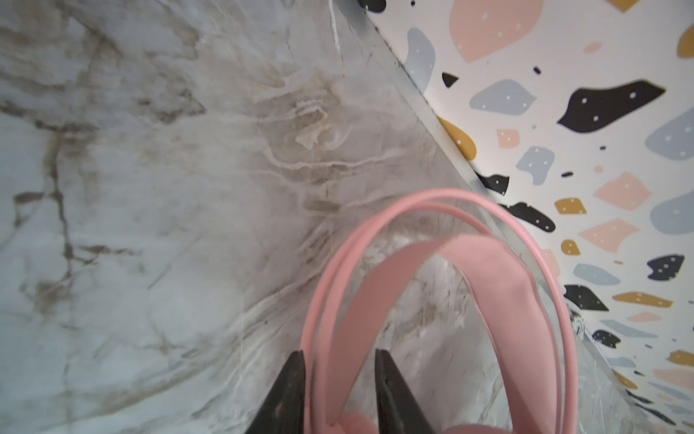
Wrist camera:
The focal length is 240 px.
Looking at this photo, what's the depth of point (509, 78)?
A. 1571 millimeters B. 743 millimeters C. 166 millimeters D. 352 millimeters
C.
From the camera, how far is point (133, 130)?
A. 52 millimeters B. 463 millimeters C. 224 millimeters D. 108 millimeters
D.
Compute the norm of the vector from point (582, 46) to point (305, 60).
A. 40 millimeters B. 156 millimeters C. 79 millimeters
B.
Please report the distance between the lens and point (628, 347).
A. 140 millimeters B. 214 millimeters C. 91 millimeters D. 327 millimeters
D.
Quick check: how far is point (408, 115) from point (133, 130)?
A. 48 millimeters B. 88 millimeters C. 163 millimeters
C.
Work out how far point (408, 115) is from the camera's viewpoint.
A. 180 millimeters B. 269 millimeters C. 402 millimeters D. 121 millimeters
A.
